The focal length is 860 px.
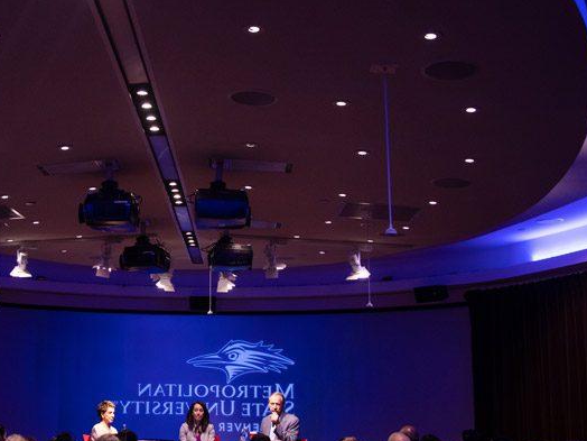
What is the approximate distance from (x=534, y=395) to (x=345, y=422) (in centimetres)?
291

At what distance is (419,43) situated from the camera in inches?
201

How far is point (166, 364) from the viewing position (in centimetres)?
1390

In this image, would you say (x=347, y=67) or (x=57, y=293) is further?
(x=57, y=293)

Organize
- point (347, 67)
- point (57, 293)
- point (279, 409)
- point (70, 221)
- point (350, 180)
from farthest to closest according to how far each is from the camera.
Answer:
point (57, 293)
point (279, 409)
point (70, 221)
point (350, 180)
point (347, 67)

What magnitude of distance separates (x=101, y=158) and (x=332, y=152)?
193cm

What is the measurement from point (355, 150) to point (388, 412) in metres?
7.27

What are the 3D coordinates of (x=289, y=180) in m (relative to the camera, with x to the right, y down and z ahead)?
(-0.05, -0.37, 7.99)

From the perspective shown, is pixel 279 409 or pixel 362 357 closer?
pixel 279 409

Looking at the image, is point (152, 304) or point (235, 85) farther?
point (152, 304)

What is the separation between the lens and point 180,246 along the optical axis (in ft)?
37.6

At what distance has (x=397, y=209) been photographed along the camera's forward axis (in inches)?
359

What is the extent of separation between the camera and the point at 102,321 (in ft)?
45.5

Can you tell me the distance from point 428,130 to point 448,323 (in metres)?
7.31

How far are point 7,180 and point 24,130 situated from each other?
4.86 feet

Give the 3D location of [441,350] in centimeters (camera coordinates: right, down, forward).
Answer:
(221, 198, 1341)

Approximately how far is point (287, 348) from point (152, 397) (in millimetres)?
2336

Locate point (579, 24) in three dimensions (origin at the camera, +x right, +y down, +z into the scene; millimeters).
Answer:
(1471, -1019, 4862)

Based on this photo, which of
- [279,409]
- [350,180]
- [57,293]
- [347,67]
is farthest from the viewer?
[57,293]

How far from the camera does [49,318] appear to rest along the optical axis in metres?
13.5

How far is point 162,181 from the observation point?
25.8 feet

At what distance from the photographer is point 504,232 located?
478 inches

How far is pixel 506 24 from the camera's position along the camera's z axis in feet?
16.0
